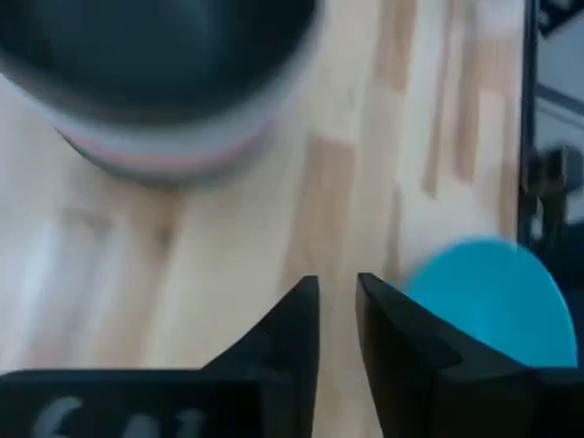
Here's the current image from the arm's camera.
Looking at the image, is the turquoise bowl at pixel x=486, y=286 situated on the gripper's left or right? I'd say right.
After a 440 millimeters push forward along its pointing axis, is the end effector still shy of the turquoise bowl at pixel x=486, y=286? No
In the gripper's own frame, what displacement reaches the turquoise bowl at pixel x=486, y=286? It's 153 millimeters right, 115 millimeters down and 210 millimeters forward in the gripper's frame.
